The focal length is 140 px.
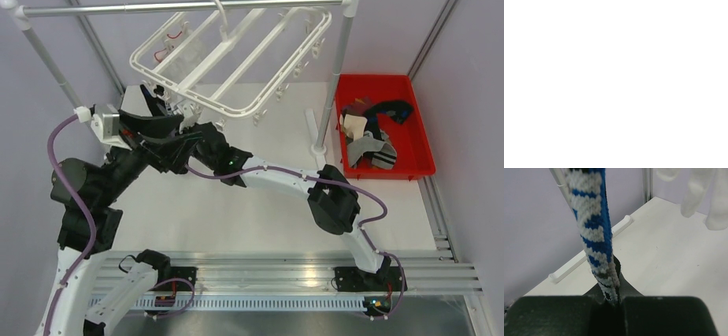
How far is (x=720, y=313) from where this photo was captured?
1.009 ft

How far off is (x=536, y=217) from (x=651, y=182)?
18.65 inches

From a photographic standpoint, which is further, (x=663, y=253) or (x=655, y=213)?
(x=655, y=213)

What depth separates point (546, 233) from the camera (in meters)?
0.436

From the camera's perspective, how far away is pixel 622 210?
0.598 m

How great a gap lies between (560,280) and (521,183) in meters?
0.290

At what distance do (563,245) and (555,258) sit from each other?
5.8 cm

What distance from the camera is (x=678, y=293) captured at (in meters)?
0.353

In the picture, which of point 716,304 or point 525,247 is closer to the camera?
point 716,304

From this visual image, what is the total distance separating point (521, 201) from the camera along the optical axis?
0.347 m

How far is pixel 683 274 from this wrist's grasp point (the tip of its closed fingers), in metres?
0.303

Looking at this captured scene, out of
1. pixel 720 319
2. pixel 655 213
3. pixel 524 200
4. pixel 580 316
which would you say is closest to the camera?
pixel 580 316

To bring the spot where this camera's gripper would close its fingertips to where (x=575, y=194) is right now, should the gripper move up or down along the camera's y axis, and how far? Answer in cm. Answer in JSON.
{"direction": "up", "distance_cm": 4.0}

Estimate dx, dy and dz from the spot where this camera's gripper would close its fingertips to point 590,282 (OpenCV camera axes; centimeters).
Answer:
(-7.6, 7.3, 27.7)

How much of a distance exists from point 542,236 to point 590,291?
41.7 cm

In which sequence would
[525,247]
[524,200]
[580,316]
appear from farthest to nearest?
[525,247]
[524,200]
[580,316]

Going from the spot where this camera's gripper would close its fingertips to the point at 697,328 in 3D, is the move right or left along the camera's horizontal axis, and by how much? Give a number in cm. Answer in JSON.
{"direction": "right", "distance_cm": 2.0}

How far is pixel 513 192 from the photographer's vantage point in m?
0.329

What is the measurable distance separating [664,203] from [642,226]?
6.38 inches

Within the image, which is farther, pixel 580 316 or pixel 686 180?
pixel 686 180

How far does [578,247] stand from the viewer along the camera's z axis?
549mm

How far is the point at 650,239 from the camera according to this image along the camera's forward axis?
0.478m

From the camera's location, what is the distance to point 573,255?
0.554m

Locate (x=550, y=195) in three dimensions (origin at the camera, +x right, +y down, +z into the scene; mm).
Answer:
(-184, -161, 384)

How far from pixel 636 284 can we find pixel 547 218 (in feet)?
1.088

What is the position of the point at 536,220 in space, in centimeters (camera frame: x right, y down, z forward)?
(-23.1, -9.2, 39.6)

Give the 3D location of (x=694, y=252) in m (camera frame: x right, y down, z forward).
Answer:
(0.241, -0.001, 0.415)
